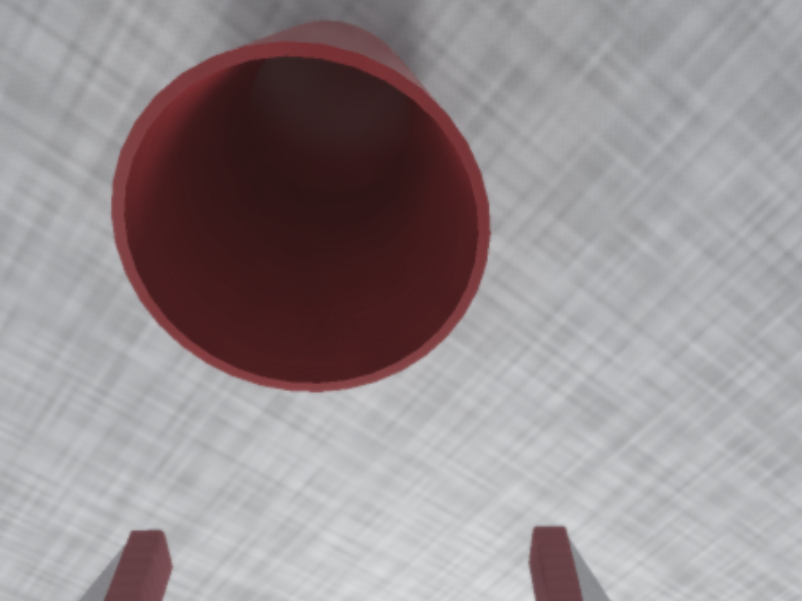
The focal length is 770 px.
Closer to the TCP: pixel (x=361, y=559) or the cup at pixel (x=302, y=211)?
the cup at pixel (x=302, y=211)

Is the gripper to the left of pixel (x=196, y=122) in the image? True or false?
false

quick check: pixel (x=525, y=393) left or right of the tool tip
right

